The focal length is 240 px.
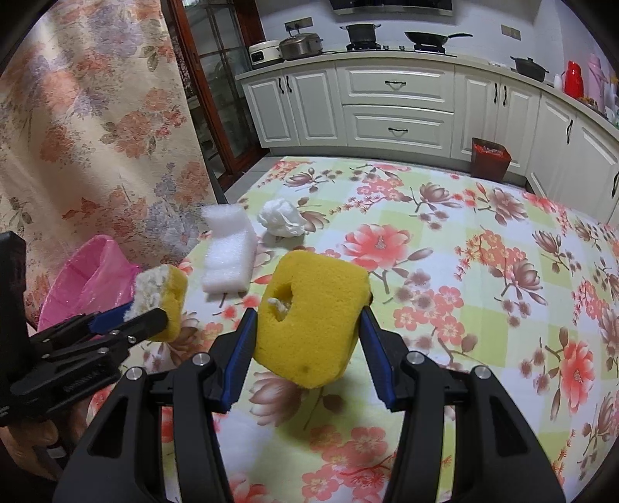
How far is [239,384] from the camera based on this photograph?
0.246 feet

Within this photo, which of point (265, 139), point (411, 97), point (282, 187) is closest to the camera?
point (282, 187)

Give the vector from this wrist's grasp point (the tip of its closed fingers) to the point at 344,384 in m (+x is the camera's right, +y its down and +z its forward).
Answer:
(0.028, 0.069, 0.043)

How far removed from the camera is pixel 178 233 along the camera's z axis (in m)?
0.537

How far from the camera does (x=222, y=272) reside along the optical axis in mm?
248

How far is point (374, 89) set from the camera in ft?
3.885

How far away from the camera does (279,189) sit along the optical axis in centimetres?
38.8

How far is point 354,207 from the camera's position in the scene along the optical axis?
0.317 m

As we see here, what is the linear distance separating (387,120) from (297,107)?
64.8 centimetres

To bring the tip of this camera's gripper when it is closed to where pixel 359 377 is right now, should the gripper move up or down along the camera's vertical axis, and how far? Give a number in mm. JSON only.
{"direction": "down", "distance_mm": 64}

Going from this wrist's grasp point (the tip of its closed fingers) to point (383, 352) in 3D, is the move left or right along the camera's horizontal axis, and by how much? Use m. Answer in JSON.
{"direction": "right", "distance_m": 0.026}

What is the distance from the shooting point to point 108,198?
34.0 cm

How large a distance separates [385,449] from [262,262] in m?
0.237

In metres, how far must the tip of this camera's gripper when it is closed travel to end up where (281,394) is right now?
0.097

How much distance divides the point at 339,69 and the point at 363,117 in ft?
1.230

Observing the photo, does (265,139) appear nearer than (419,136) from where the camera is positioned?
No

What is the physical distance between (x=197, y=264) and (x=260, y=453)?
0.249 m

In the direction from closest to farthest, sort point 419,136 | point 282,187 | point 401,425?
point 401,425 → point 282,187 → point 419,136

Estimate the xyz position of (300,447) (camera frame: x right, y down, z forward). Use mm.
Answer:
(-7, 151, 142)

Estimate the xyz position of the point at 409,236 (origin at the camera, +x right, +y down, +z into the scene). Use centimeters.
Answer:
(12.0, -2.2, 26.3)

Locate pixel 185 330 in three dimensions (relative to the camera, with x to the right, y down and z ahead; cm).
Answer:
(-14.0, 8.6, 23.7)

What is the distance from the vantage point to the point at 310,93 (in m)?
1.367

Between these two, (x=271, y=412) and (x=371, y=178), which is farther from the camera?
(x=371, y=178)

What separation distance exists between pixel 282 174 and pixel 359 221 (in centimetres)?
19.8

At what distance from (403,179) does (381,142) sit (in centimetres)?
133.2

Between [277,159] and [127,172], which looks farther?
[277,159]

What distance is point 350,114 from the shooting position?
1.387 m
